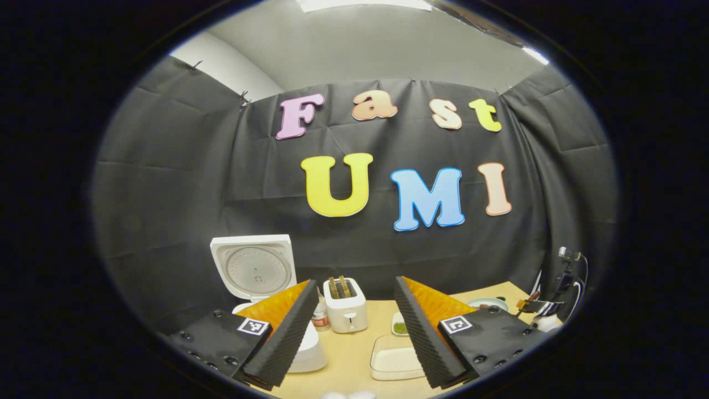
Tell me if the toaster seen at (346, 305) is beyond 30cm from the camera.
yep
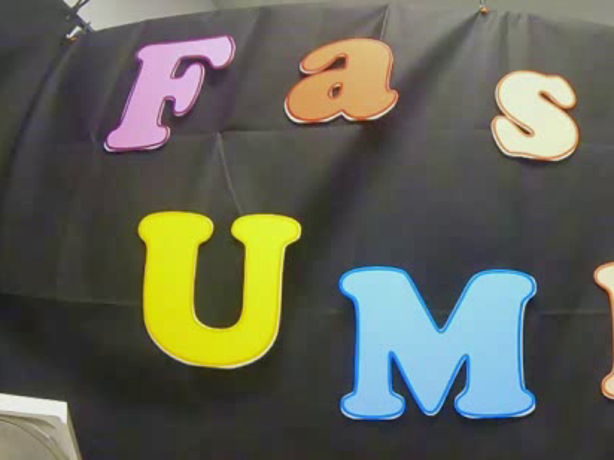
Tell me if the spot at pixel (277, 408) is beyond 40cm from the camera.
yep
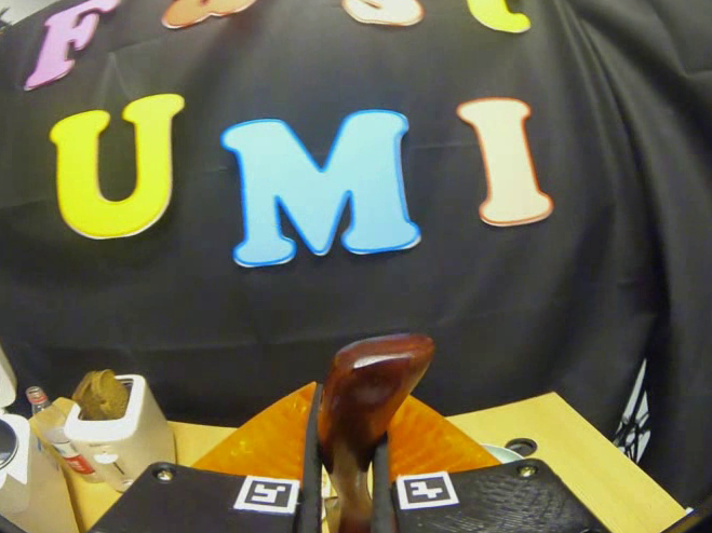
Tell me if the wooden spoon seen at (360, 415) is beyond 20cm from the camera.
nope
